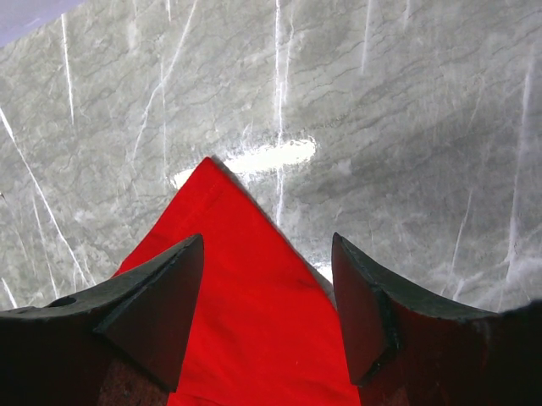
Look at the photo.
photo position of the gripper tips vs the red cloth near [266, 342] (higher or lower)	higher
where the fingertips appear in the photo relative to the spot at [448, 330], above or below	above
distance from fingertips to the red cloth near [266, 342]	3.8 in
